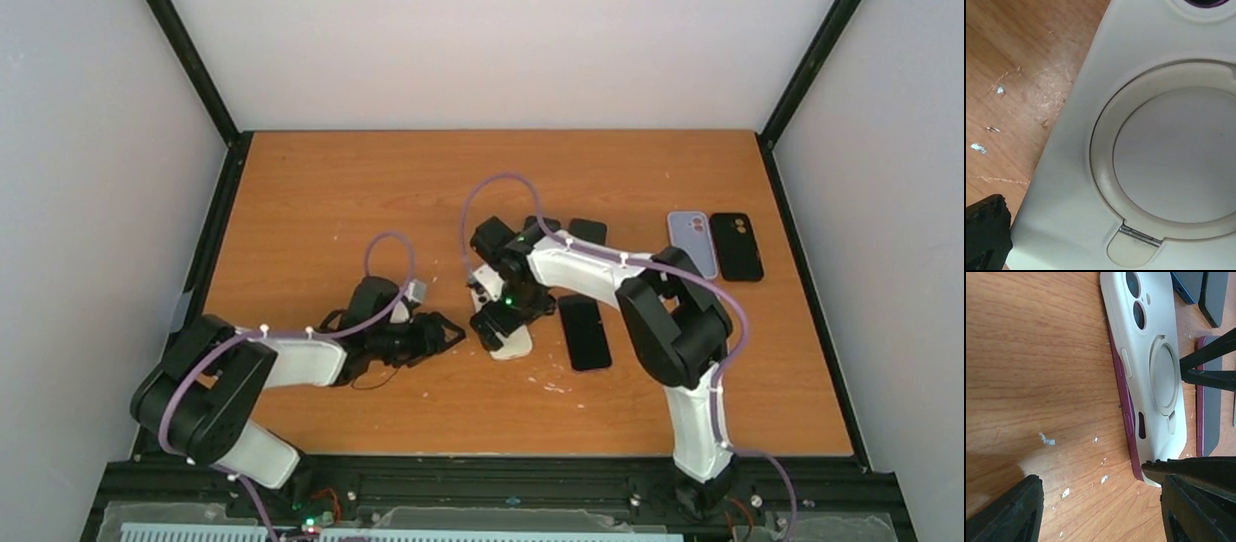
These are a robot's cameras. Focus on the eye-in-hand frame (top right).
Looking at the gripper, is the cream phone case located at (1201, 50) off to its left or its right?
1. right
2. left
1.
